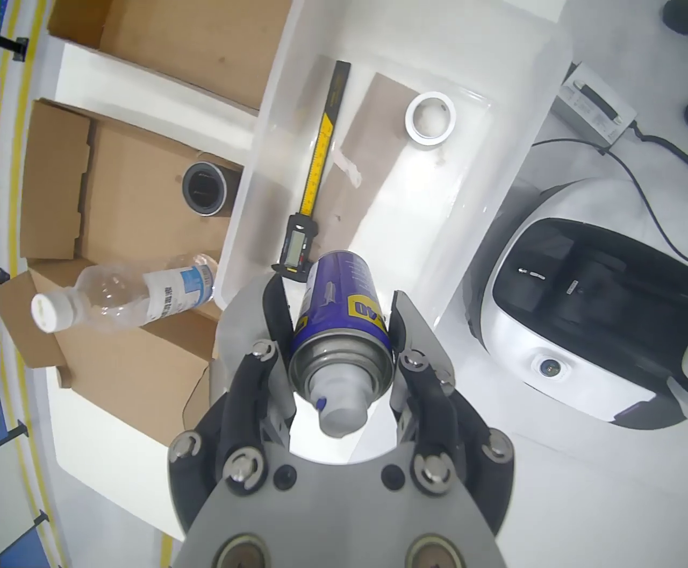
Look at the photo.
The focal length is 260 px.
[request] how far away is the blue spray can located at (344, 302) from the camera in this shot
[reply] 12 cm
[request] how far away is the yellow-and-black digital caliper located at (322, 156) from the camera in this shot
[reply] 28 cm
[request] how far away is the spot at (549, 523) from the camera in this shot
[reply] 110 cm
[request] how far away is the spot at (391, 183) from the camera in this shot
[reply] 28 cm
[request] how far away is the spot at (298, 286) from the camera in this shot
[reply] 33 cm
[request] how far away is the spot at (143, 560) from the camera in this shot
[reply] 221 cm
